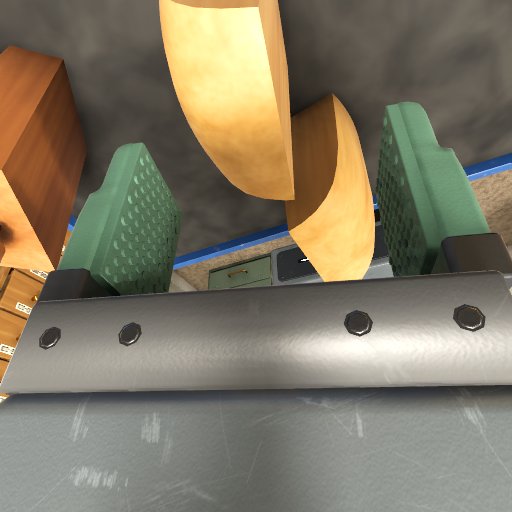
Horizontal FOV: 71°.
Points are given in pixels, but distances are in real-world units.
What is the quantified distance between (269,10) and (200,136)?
0.060 meters

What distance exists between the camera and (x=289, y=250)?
1.927 feet

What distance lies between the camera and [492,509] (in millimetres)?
45

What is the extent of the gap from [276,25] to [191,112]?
0.239 ft

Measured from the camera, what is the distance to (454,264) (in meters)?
0.071

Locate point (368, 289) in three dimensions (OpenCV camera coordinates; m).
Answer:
(0.021, 0.006, 0.066)

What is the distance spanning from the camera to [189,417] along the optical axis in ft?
0.191

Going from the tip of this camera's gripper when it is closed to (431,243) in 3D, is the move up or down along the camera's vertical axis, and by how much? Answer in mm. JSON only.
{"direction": "down", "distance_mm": 28}

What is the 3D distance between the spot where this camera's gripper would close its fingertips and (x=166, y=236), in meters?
0.043

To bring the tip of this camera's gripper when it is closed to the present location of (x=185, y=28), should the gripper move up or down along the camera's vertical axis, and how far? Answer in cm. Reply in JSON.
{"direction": "up", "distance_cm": 5.0}

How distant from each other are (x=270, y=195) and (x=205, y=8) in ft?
0.286

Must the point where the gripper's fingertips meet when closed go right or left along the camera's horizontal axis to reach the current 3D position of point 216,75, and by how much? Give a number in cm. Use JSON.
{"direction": "left", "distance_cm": 1.9}

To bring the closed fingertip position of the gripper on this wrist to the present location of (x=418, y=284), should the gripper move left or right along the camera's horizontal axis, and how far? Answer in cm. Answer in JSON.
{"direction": "right", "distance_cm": 2.5}

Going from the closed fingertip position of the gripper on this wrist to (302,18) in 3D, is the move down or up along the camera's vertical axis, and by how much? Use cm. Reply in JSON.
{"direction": "up", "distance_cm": 11.5}

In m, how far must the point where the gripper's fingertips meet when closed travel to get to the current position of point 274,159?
0.040

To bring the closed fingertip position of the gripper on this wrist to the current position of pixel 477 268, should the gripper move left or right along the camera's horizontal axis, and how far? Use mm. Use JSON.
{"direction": "right", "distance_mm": 39}

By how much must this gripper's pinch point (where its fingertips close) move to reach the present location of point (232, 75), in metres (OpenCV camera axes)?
(-0.013, -0.036, 0.005)

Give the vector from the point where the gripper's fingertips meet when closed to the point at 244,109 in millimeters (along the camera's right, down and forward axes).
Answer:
(-9, -28, 16)

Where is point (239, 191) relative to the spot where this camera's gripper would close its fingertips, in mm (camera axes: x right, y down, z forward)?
(-20, -30, 213)

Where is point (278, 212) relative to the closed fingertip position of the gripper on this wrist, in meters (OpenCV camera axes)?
(0.019, -0.014, 0.239)
